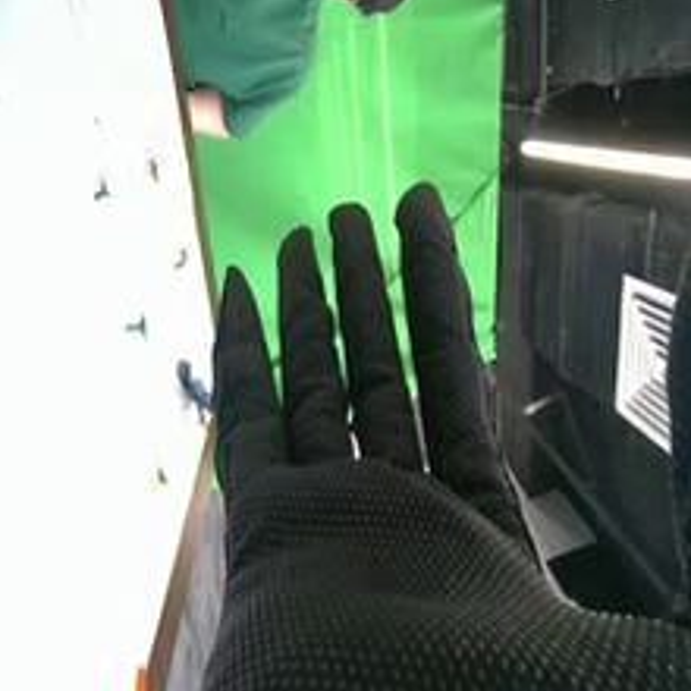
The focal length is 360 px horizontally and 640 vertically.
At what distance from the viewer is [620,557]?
8.037 ft

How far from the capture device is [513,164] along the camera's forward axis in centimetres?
282.1

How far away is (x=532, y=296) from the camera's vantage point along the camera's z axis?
269.3cm

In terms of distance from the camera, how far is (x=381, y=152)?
58.48 inches

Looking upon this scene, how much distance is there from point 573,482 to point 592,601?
477mm

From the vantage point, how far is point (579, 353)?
7.594 ft

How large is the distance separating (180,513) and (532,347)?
10.062 feet

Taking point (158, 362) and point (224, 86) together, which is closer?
point (158, 362)

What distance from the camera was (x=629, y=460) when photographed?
2238 mm

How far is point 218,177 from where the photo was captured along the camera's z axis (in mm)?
1446

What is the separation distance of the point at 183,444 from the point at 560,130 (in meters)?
2.763

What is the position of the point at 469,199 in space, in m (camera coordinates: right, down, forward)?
(0.549, -0.364, 1.557)

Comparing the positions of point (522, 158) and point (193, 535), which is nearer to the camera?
point (193, 535)

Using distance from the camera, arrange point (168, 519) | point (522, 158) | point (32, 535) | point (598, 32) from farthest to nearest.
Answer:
point (522, 158)
point (598, 32)
point (168, 519)
point (32, 535)

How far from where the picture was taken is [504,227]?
2.917 m

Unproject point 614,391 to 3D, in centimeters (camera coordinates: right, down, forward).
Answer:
(161.4, 15.4, 209.8)

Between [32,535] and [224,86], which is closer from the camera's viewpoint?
[32,535]

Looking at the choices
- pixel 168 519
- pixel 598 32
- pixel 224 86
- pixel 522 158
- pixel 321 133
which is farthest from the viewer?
pixel 522 158

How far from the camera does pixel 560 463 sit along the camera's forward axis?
9.096 feet

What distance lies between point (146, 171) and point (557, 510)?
133.68 inches

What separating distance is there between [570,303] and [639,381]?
55.3 centimetres

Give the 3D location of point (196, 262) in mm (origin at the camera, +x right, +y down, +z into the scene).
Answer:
(-199, -63, 474)

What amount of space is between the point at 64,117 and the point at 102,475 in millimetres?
130
